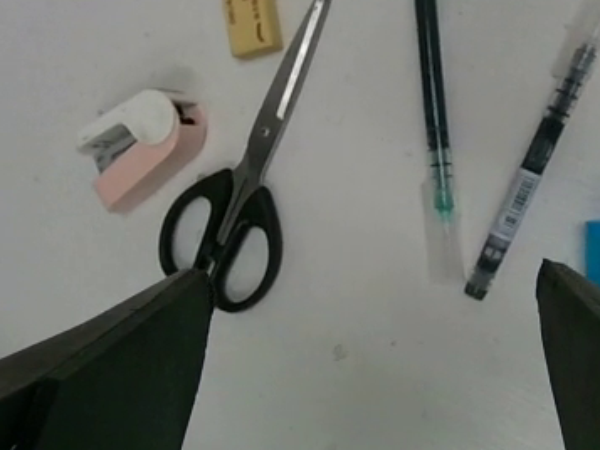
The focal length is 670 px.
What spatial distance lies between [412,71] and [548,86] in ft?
0.193

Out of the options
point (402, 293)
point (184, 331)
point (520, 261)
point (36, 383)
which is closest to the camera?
point (36, 383)

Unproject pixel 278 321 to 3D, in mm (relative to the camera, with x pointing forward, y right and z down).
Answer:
(321, -9, 45)

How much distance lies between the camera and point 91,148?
33.9 cm

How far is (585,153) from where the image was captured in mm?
252

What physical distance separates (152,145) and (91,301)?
0.104 metres

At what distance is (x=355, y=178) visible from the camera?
29.8cm

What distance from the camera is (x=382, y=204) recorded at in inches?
11.54

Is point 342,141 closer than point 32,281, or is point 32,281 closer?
point 342,141

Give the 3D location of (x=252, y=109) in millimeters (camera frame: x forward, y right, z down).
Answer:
(320, -22, -55)

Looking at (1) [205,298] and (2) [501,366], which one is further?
(2) [501,366]

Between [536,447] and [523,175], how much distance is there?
0.114 metres

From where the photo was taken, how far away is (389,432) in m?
0.299

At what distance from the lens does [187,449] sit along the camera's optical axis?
1.149ft

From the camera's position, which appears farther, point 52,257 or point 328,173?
point 52,257

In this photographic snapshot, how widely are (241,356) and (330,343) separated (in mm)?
49

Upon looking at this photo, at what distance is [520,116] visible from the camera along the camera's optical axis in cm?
26.3

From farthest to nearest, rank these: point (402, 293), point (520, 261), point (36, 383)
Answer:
point (402, 293) → point (520, 261) → point (36, 383)

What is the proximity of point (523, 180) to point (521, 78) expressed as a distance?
43mm

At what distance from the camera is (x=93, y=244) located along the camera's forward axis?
1.211ft

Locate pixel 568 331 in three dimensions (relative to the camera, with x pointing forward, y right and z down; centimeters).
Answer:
(11.8, 5.0, 2.0)

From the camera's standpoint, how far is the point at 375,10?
0.288 m

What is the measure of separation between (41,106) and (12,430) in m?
0.330
